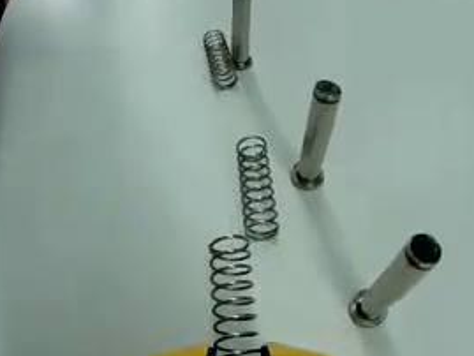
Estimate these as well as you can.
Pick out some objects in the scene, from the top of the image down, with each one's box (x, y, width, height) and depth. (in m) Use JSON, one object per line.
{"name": "metal rod", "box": [291, 81, 51, 109], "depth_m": 0.178}
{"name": "metal rod", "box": [349, 234, 93, 94], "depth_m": 0.099}

